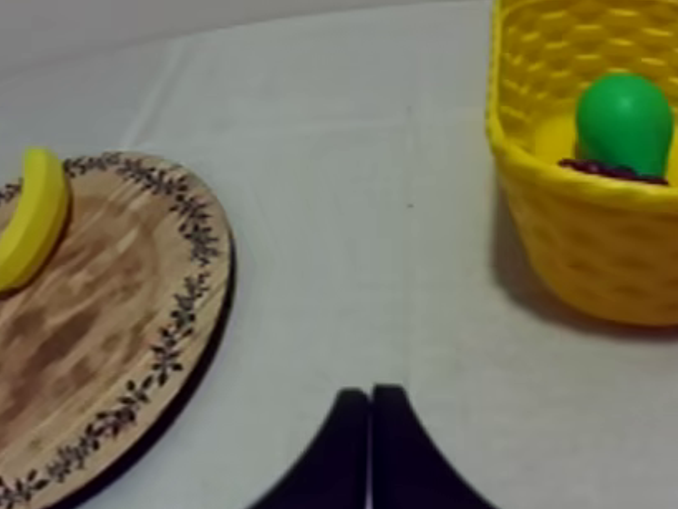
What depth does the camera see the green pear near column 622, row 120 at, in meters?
Approximately 0.347 m.
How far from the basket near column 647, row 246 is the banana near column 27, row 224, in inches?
roughly 14.7 in
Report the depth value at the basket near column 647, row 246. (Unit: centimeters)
Depth: 25.0 cm.
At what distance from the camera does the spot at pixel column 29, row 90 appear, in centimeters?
Looks like 62.8 cm.
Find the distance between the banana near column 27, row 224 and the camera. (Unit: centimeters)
It's about 40.0 cm away.
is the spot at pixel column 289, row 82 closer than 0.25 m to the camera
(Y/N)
N.
